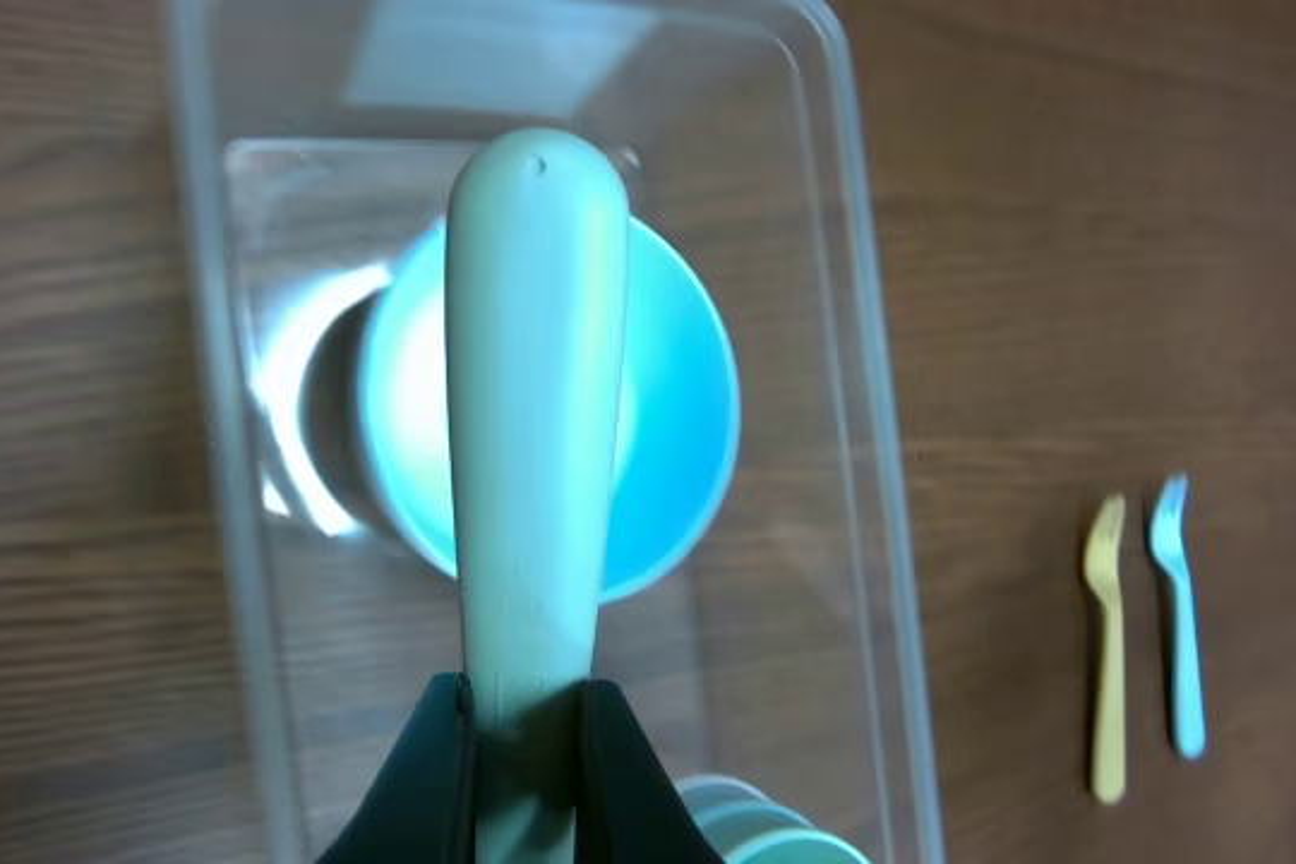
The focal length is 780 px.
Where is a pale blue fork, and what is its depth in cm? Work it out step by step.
Position in the image: (1167, 548)
Edges: (1166, 484), (1187, 757)
Span in the image = sqrt((1187 - 1166)^2 + (757 - 484)^2) = 274 px
Real span ≈ 15.4 cm
Distance = focal length * real span / span in the image = 780 * 15.4 / 274 = 43.8 cm
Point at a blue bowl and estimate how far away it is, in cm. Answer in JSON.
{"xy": [678, 428], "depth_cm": 25.5}
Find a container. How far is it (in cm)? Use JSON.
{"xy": [346, 97], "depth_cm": 24.2}
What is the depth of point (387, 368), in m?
0.207
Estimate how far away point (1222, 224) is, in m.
0.481
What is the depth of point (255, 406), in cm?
25.4
